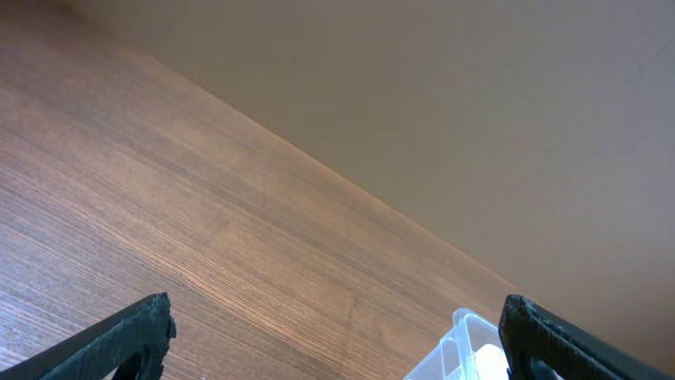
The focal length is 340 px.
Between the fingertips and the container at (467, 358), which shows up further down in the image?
The container at (467, 358).

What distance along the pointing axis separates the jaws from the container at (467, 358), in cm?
9.6 cm.

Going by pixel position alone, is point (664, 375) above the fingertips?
No.

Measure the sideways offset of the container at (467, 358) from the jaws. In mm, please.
93 mm to the right.

